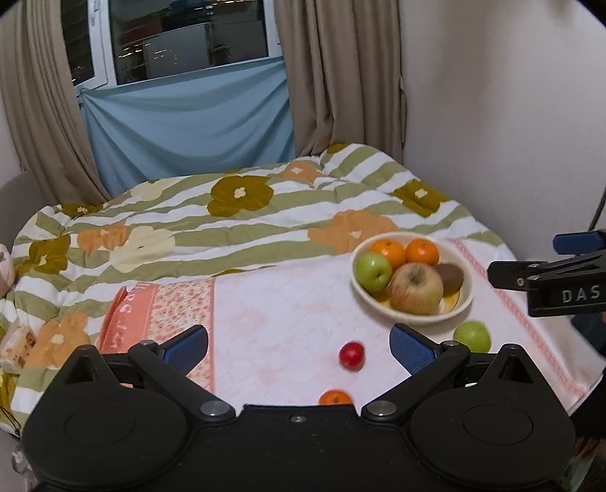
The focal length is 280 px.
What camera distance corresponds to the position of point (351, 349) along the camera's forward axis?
1.029 ft

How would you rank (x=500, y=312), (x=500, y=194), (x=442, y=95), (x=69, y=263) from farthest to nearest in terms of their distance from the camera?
1. (x=442, y=95)
2. (x=500, y=194)
3. (x=69, y=263)
4. (x=500, y=312)

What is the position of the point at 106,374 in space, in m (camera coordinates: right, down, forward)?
(-0.059, 0.034, 0.067)

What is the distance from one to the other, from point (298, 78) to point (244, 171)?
0.53m

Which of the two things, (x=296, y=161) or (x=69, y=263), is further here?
(x=296, y=161)

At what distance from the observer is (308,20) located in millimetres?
918

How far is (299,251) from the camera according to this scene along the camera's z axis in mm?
792

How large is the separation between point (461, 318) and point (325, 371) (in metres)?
0.21

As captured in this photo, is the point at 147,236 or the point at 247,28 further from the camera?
the point at 247,28

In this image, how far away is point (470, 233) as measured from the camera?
74.5 cm

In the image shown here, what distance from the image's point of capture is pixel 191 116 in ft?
4.21

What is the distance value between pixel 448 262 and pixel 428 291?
144 millimetres

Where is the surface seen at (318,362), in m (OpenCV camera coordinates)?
(0.023, 0.121, 0.330)

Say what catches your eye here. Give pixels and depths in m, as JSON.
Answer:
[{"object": "green apple", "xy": [472, 336], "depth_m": 0.283}, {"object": "small red fruit", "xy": [351, 355], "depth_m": 0.310}, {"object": "pink-and-white towel", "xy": [273, 314], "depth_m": 0.396}, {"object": "orange", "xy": [335, 398], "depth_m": 0.261}]

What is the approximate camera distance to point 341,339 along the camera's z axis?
1.164 ft

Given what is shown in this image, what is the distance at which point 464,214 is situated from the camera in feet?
2.63

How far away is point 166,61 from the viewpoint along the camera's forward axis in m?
1.09

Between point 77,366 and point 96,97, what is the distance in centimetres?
168.3
